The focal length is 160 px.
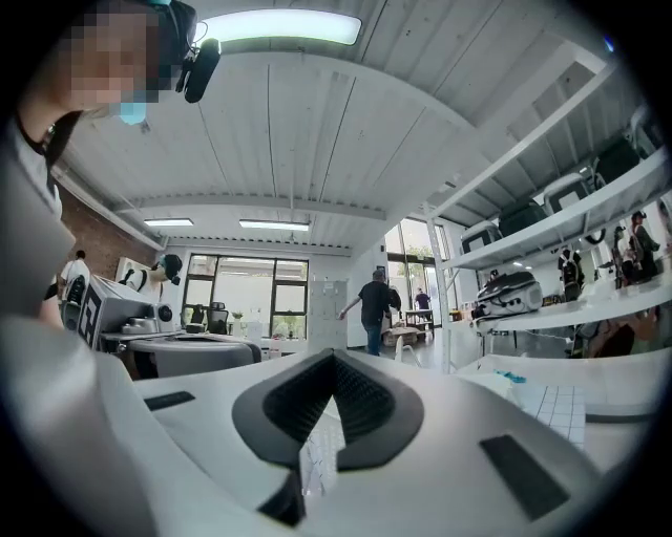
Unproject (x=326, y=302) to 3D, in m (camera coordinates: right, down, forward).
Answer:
(-0.238, 0.732, 3.231)

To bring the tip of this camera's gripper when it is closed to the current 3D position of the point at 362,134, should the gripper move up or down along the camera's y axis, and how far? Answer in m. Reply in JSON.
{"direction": "up", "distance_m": 1.357}

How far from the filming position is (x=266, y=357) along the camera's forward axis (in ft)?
9.319

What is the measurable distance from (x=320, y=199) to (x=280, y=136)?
3.544ft

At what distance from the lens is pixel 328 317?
10.391ft

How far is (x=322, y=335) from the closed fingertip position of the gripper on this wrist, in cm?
325.3

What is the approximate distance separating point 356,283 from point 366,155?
275.9cm

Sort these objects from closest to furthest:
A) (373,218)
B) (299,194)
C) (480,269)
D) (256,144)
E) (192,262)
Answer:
(480,269), (256,144), (299,194), (373,218), (192,262)

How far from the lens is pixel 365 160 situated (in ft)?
5.242

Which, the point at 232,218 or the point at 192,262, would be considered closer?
the point at 232,218

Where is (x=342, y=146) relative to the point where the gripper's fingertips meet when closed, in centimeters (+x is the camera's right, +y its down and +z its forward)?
(6.2, -131.0, 130.5)

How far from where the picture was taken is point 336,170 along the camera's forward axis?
1.729 meters

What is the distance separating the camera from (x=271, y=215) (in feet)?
8.481

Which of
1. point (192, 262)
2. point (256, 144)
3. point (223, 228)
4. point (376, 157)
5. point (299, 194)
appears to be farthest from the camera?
point (192, 262)

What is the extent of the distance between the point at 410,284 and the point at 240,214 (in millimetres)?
4316

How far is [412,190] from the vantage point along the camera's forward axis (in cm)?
192.5

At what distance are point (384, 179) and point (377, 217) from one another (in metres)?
0.681

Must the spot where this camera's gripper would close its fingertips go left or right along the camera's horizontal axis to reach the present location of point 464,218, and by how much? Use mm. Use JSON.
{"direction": "right", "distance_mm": 1051}

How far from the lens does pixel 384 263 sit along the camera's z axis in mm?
4072

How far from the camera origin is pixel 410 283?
13.686ft

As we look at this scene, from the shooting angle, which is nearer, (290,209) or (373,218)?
(290,209)

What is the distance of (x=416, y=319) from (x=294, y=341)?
2.918 m

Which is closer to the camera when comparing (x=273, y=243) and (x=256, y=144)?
(x=256, y=144)

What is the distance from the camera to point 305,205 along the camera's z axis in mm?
2193

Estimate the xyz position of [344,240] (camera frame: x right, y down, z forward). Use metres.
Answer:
(0.171, -0.616, 3.621)

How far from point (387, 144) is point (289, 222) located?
1643mm

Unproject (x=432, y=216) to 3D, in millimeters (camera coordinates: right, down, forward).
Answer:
(707, -380, 1056)
